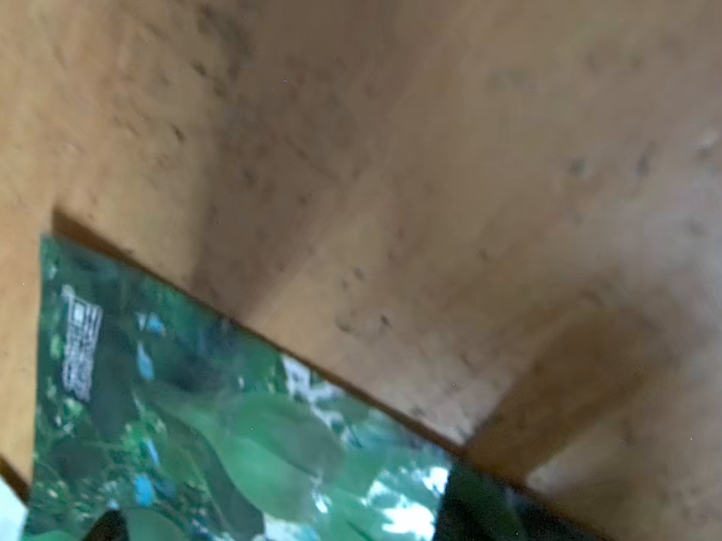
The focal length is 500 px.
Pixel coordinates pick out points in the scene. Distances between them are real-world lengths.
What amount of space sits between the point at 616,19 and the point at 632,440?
56 millimetres

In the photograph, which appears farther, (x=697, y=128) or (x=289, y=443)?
(x=289, y=443)

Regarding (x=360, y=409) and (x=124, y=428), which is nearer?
(x=360, y=409)

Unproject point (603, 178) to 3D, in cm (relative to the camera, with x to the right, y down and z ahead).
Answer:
(3.2, -1.2, 7.5)

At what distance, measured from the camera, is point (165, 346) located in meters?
0.108

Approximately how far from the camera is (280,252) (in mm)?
92

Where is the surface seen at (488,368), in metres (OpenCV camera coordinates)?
(0.020, 0.015, 0.088)

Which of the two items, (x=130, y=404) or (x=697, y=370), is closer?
(x=697, y=370)

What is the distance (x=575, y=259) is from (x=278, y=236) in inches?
1.86

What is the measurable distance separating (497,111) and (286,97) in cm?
3.3

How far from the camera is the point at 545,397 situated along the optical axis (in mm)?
86

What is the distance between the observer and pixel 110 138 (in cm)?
9.6

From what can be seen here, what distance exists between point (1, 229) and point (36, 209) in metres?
0.016

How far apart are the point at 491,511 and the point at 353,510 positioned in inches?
1.04

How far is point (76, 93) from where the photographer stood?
95mm

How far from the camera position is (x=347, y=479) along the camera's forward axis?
0.338 ft

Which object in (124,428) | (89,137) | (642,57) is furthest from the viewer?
(124,428)

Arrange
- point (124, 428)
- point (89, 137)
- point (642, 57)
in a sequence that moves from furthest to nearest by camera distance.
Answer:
point (124, 428) → point (89, 137) → point (642, 57)

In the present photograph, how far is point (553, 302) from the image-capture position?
0.081 metres

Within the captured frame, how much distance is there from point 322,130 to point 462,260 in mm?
30

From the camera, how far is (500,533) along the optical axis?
96mm

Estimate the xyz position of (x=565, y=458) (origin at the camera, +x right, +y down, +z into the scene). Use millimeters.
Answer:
(31, 28, 89)

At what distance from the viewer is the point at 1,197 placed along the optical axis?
111 mm
